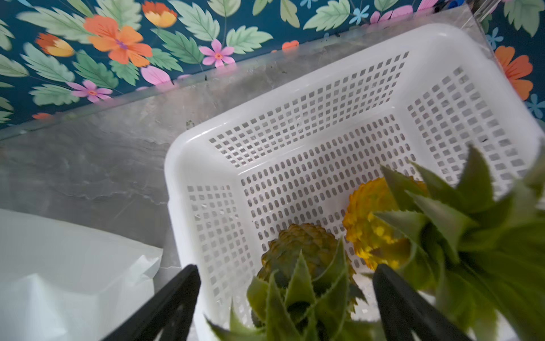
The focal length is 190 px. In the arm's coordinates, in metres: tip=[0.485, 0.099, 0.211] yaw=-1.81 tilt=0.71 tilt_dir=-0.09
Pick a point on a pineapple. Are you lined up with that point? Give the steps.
Pineapple: at (475, 261)
Where the gripper would land, going straight down: (298, 236)
Gap right in the picture ≈ 0.097 m
Gap up in the picture ≈ 0.007 m (as if seen from straight overhead; perspective puts the point's pixel below the landing spot)
Picture right, in the arm's axes = (cos(yaw), sin(yaw)) = (cos(-1.81), sin(-1.81)) = (-0.237, -0.972)
Picture up, in the arm's axes = (-sin(yaw), cos(yaw)) = (0.972, -0.237)
Move = gap right × picture right + gap up × picture up = 0.097 × (-0.237, -0.972) + 0.007 × (0.972, -0.237) = (-0.016, -0.096) m
Goal = tip + move = (0.485, 0.099) + (-0.016, -0.096) = (0.469, 0.003) m
Distance to move = √((-0.016)² + (-0.096)²) = 0.097 m
Lined up (within 0.02 m)? 0.097 ≥ 0.02, so no
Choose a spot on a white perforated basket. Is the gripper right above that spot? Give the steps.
White perforated basket: at (269, 167)
Where the gripper would land, going straight down: (298, 236)
Gap right in the picture ≈ -0.043 m
Gap up in the picture ≈ 0.095 m
Picture right, in the arm's axes = (cos(yaw), sin(yaw)) = (cos(-1.81), sin(-1.81)) = (-0.237, -0.972)
Picture up, in the arm's axes = (-sin(yaw), cos(yaw)) = (0.972, -0.237)
Move = gap right × picture right + gap up × picture up = -0.043 × (-0.237, -0.972) + 0.095 × (0.972, -0.237) = (0.103, 0.019) m
Goal = tip + move = (0.485, 0.099) + (0.103, 0.019) = (0.588, 0.118) m
Distance to move = √(0.103² + 0.019²) = 0.105 m
Lined up (within 0.02 m)? 0.105 ≥ 0.02, so no
